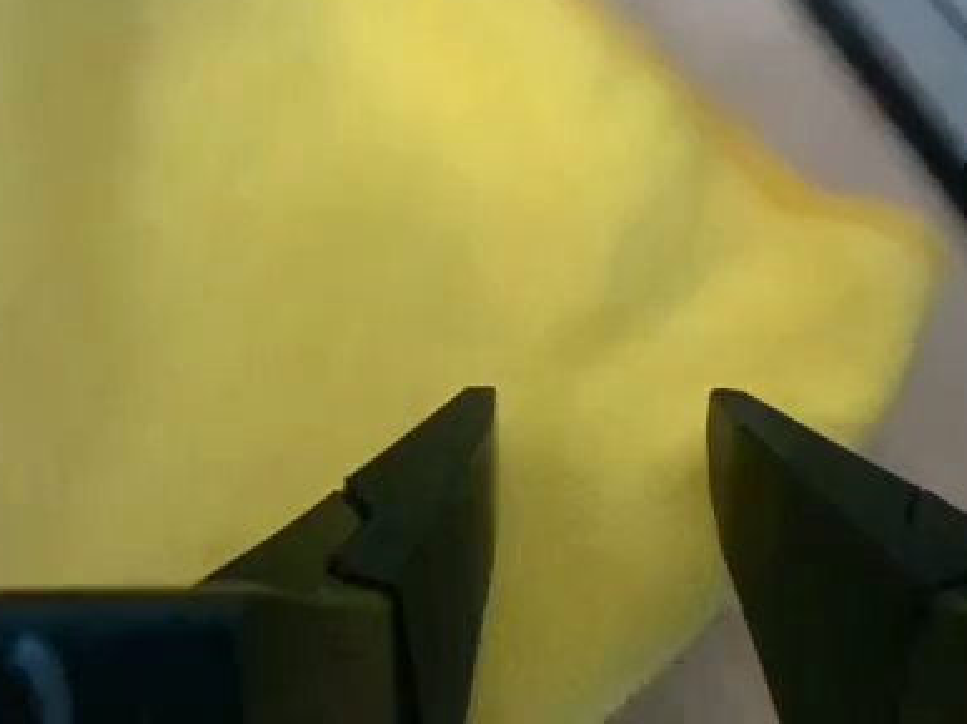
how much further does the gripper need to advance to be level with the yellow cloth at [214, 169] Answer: Still 3.3 centimetres.
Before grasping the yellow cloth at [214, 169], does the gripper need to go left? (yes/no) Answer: yes
